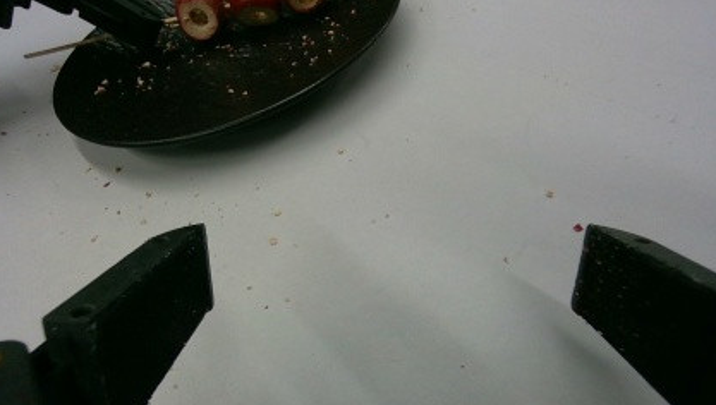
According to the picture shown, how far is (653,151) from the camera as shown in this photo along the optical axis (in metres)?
0.133

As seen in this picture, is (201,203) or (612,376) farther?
(201,203)

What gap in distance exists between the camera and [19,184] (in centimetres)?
19.9

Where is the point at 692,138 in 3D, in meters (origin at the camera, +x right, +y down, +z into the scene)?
(0.120, -0.023, 0.133)

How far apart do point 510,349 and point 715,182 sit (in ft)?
0.292

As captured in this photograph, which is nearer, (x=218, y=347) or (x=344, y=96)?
(x=218, y=347)

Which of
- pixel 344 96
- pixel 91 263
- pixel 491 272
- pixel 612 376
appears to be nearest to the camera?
pixel 612 376

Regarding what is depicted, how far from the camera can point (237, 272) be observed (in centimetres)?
13.8

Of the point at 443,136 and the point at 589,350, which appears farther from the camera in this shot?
the point at 443,136

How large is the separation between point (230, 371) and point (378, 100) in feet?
0.430

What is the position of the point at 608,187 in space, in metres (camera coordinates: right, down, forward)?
(0.086, -0.005, 0.128)

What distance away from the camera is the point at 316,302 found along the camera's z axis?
0.409 feet

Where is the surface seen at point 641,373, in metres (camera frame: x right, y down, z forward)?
(0.052, 0.031, 0.068)

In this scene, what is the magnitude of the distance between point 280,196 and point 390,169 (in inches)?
1.86

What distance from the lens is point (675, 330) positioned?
6.2cm

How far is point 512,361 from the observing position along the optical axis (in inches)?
4.04

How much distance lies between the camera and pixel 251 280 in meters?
0.135

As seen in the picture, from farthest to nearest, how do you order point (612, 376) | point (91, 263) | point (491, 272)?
point (91, 263), point (491, 272), point (612, 376)

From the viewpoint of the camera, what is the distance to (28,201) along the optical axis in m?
0.189

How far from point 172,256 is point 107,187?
14.1cm

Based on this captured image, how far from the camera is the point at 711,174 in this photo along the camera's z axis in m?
0.123

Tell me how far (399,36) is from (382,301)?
15.6cm

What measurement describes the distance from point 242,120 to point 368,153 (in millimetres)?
54
